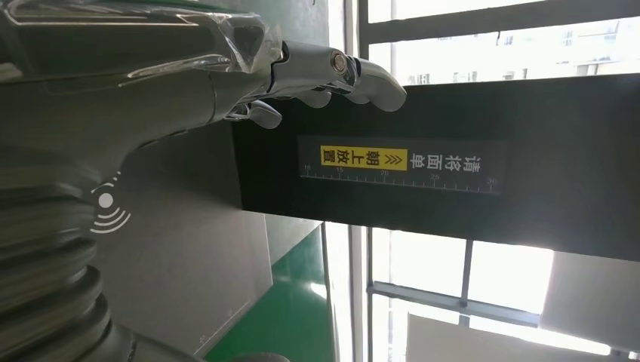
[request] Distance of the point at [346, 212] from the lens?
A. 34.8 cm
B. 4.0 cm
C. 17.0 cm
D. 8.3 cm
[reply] A. 34.8 cm
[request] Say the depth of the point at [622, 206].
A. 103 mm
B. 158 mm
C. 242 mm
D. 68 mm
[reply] C. 242 mm
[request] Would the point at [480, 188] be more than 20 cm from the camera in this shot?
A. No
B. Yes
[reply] B. Yes
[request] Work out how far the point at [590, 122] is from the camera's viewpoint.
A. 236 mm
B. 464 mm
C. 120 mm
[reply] A. 236 mm
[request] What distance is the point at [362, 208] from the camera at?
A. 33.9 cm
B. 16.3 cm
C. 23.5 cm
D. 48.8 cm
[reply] A. 33.9 cm
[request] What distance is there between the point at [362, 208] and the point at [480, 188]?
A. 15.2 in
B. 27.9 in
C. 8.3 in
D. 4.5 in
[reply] D. 4.5 in
